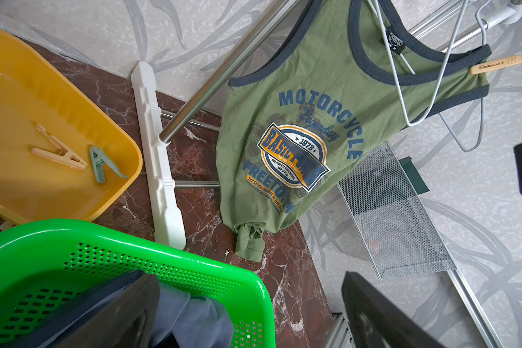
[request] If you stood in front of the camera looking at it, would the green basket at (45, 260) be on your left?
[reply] no
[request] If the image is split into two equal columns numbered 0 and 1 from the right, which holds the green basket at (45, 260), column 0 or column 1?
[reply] column 1
